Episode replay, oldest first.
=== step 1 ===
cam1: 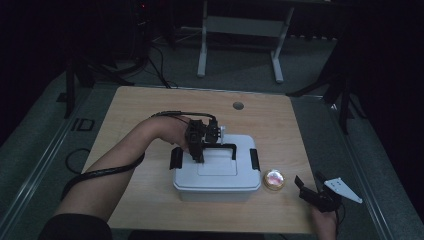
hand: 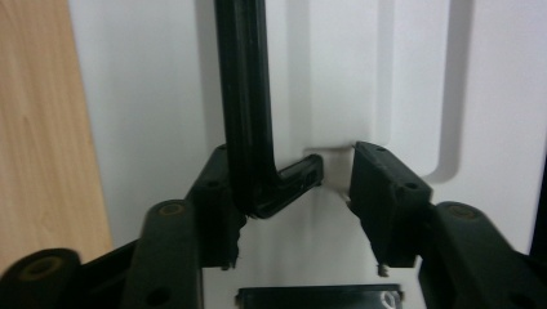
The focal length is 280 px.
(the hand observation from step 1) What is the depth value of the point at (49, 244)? 27.9 centimeters
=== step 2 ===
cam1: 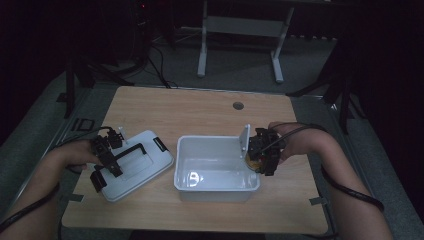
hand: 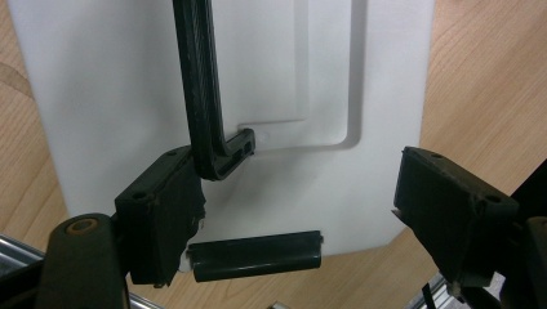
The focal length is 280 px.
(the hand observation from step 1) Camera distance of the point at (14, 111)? 25.2 centimeters
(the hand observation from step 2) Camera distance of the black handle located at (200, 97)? 7.9 centimeters
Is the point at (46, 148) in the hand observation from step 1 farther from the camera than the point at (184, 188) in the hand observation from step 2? yes
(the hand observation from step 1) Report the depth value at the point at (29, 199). 26.7 centimeters
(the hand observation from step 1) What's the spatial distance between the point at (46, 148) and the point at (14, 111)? 4.2 centimeters
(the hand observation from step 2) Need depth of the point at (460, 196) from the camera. 7.1 centimeters
